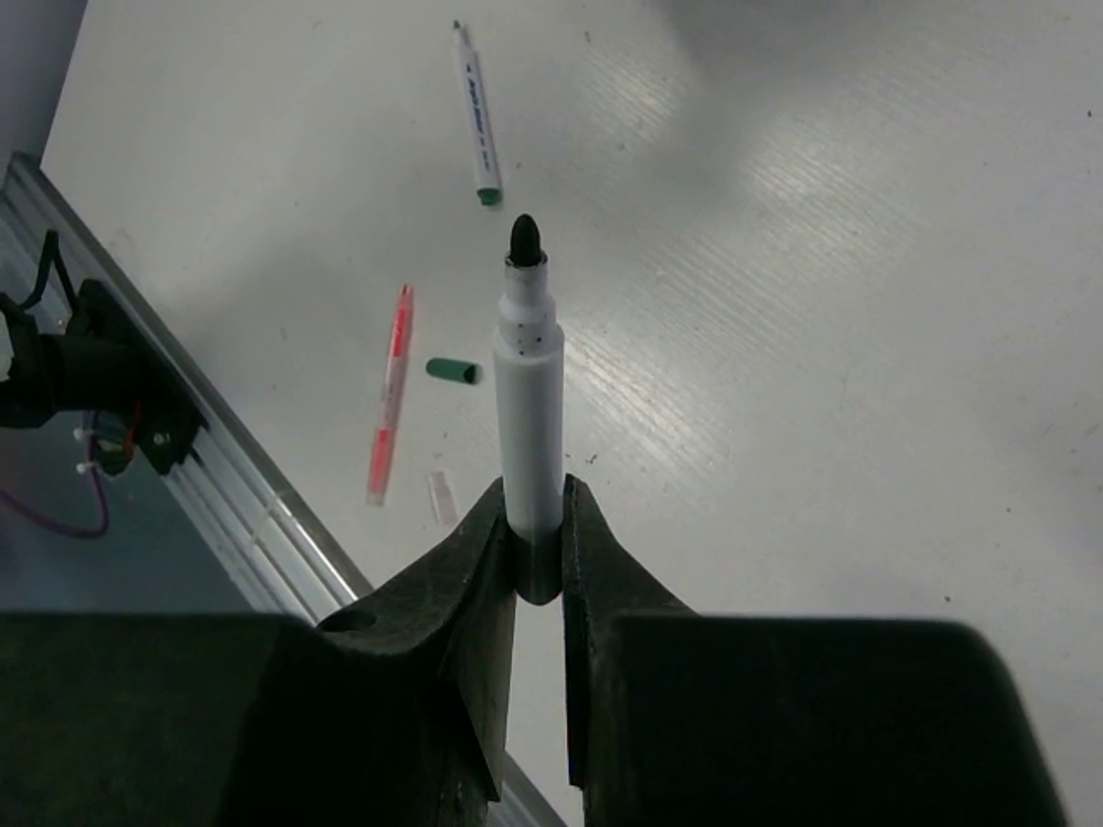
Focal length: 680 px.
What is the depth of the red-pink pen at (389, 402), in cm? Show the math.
Actual size ≈ 14.6 cm
Opposite edges: (374, 503), (408, 286)
Apparent size = √((408 - 374)² + (503 - 286)²) = 220 px
Distance from the camera = focal length · actual size / apparent size = 680 · 14.6 / 220 = 45.1 cm
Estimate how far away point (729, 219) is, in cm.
32.7
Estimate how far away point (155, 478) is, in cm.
58.1
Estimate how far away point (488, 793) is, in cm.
9.6
